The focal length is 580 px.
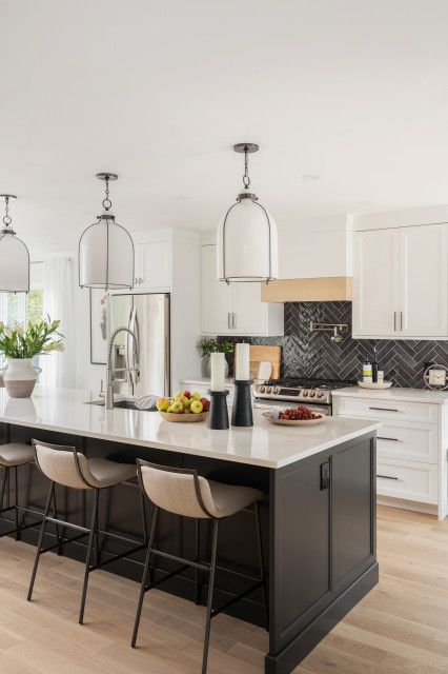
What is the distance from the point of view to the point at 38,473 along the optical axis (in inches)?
151

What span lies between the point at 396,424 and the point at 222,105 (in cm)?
299

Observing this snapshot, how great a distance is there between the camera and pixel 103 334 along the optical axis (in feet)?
21.4

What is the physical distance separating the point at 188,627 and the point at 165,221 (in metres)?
3.67

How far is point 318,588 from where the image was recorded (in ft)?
9.02

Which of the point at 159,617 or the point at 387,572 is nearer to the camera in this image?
the point at 159,617

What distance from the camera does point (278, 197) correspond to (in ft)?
14.5

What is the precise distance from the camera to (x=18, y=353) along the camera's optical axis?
4.23 metres

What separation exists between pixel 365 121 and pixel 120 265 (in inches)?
67.5

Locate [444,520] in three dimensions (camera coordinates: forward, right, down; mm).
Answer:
(4422, 1684, 1402)

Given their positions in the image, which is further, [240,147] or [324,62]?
[240,147]

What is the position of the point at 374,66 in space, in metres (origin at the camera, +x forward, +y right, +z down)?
(2.24, 0.59, -1.05)

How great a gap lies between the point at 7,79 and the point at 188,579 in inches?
100

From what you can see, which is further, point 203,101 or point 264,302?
point 264,302

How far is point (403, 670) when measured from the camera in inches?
96.7

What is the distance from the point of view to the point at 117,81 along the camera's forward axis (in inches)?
93.9

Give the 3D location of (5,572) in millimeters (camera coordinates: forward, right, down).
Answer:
(3455, -1303, 1404)

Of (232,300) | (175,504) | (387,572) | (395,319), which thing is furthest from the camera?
(232,300)

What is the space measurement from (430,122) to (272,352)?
333 centimetres

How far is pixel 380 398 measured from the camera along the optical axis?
15.3 feet

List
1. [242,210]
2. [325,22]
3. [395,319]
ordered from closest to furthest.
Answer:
[325,22], [242,210], [395,319]

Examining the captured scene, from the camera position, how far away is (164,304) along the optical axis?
576 cm

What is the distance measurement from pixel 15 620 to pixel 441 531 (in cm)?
292
